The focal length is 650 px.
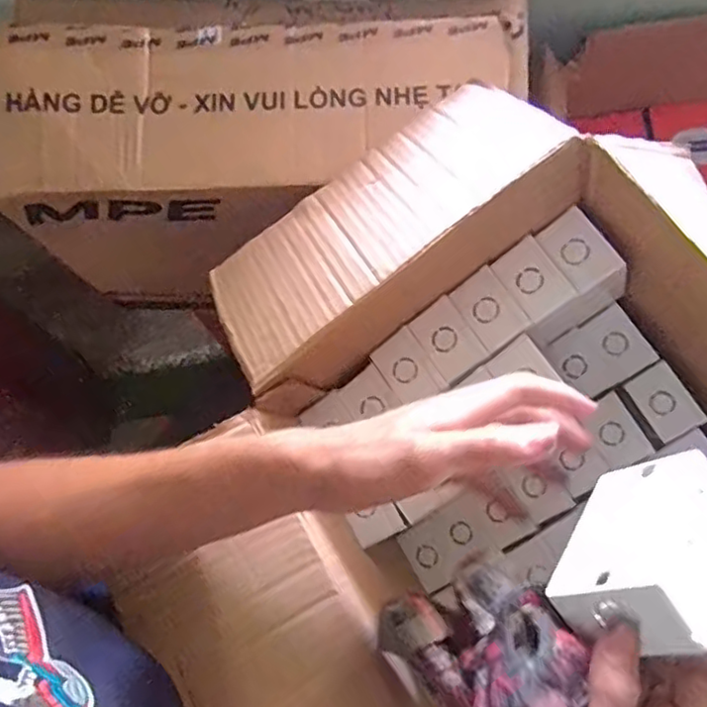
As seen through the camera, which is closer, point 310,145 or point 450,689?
point 450,689

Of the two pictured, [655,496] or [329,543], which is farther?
[329,543]

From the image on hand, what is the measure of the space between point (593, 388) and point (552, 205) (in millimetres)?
176

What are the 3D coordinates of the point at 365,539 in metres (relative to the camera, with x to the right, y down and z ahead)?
(0.010, 0.149, 0.512)

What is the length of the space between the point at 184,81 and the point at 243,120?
0.202 ft

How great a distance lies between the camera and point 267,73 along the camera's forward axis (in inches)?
22.77

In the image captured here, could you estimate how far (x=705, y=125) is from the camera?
2.860 feet

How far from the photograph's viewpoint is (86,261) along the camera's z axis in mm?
794

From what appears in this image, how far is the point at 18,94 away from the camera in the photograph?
0.571 metres

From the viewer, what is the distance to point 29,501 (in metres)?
0.379

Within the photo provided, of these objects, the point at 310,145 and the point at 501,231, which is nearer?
the point at 501,231

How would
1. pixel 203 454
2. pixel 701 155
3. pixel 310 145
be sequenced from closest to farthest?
pixel 203 454 < pixel 310 145 < pixel 701 155

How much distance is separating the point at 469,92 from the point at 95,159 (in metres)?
0.326

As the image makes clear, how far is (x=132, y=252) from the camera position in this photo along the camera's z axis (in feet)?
2.641

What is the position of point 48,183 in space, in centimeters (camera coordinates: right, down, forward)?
(-26.7, -14.7, 58.0)

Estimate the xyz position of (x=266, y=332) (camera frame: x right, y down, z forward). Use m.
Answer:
(-0.064, -0.015, 0.487)

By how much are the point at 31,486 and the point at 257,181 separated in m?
0.313

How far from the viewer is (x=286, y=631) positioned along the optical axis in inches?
16.48

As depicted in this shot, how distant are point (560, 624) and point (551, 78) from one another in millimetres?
671

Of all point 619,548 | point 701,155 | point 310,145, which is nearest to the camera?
point 619,548

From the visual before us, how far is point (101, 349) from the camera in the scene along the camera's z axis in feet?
3.730

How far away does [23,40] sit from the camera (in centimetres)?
58.4
